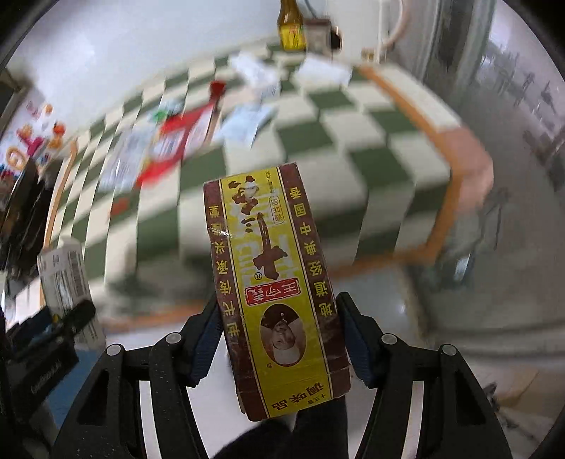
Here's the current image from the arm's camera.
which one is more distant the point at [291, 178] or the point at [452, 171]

The point at [452, 171].

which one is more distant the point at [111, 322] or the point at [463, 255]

The point at [463, 255].

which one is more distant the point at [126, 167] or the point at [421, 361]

The point at [126, 167].

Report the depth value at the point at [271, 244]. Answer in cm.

11 centimetres.

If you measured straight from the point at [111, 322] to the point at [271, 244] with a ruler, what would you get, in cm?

47 centimetres.

